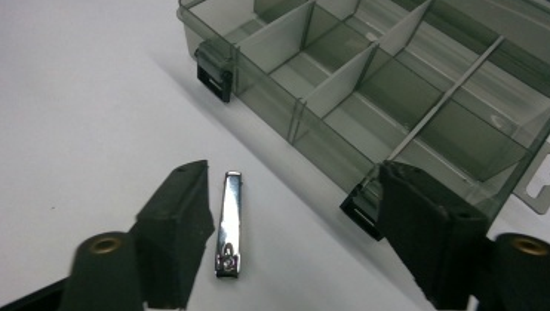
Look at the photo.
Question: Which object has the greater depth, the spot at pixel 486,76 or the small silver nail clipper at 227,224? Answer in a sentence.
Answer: Out of the spot at pixel 486,76 and the small silver nail clipper at 227,224, the one further from the camera is the spot at pixel 486,76.

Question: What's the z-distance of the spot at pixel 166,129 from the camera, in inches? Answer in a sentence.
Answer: The spot at pixel 166,129 has a depth from the camera of 7.5 inches.

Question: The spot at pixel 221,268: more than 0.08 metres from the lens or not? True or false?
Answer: true

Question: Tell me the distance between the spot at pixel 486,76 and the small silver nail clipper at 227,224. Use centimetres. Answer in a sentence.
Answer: The estimated distance from the small silver nail clipper at 227,224 to the spot at pixel 486,76 is 19.7 centimetres.

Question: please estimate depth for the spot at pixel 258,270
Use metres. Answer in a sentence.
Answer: Seen from the camera, the spot at pixel 258,270 lies at a depth of 0.158 metres.

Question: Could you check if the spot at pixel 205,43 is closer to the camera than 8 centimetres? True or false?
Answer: false

